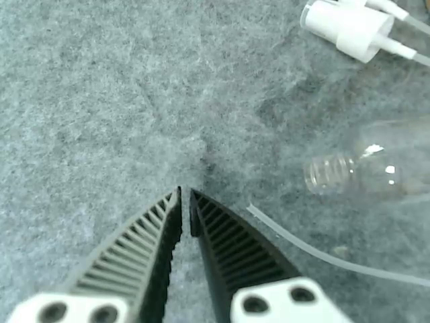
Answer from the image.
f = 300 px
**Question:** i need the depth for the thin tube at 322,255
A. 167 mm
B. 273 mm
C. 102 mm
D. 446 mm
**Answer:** A

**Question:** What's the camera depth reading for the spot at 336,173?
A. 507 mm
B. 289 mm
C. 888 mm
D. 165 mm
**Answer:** D

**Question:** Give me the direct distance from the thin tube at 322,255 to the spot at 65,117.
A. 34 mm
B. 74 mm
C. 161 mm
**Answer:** C

